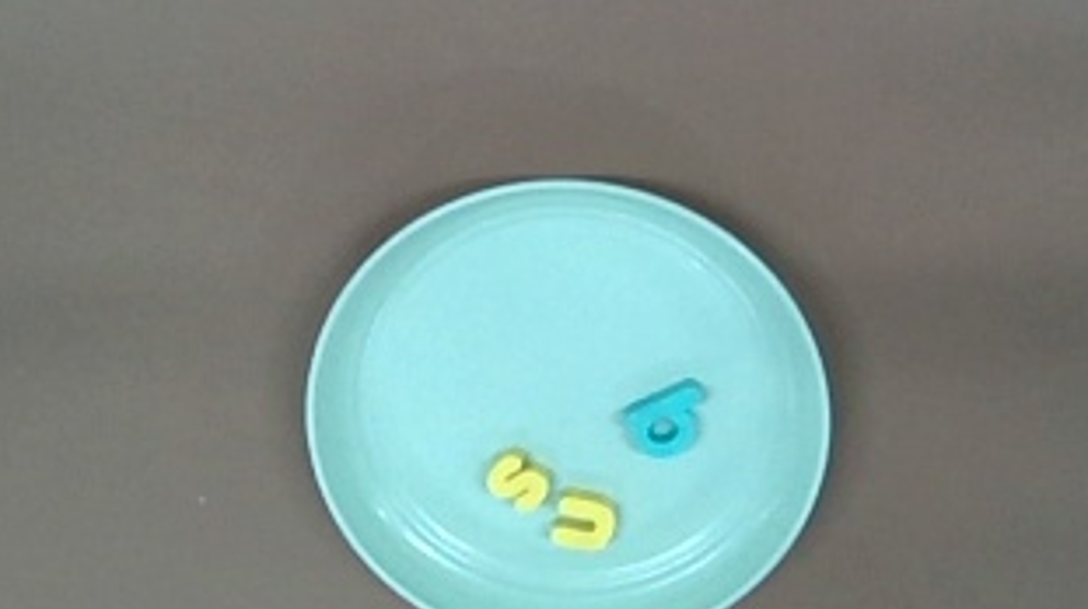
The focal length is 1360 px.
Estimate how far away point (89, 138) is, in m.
0.509
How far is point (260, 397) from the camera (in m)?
0.539
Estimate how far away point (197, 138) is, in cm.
50.8
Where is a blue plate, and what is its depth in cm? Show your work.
Pixel: (568, 390)
Edge pixels: (309, 416), (827, 416)
Size in the image = 827 − 309 = 518 px
True size ≈ 19.6 cm
Depth = focal length × true size ÷ size in the image = 1360 × 19.6 ÷ 518 = 51.5 cm
